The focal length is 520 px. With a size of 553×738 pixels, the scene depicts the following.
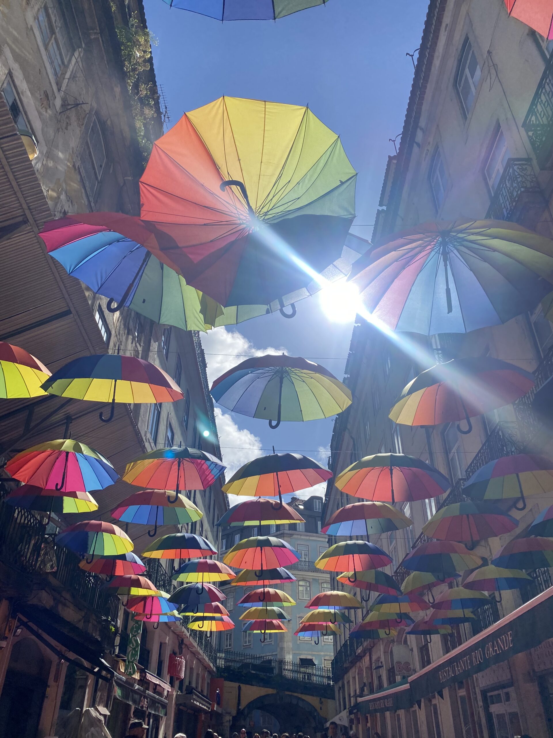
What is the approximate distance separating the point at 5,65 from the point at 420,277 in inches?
312

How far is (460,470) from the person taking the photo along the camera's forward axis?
1528cm

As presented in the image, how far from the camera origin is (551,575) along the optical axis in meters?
9.57

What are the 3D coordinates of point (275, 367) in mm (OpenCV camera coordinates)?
(-18, -23, 7457)

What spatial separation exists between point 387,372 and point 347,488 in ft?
53.5

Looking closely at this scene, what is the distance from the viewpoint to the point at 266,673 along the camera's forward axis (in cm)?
4428

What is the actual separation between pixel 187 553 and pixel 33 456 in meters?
5.59

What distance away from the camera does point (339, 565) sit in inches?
499

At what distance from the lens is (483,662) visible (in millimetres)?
6719

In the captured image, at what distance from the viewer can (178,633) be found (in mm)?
24484

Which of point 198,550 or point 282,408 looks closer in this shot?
point 282,408

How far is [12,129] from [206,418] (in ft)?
89.0

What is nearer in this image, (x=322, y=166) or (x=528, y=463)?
(x=322, y=166)

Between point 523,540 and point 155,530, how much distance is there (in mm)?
6353

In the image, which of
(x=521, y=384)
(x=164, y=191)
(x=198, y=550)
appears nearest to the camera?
(x=164, y=191)

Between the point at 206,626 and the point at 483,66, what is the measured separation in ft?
61.5

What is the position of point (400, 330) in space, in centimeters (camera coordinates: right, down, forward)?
(150, -47, 634)

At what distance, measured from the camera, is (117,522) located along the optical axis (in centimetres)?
1656

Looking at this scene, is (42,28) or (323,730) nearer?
(42,28)

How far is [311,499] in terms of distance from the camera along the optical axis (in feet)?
225

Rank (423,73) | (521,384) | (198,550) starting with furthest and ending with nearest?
(423,73), (198,550), (521,384)

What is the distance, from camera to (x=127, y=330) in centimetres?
1583

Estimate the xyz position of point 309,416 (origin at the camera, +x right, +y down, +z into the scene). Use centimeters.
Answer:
(49, 70, 782)
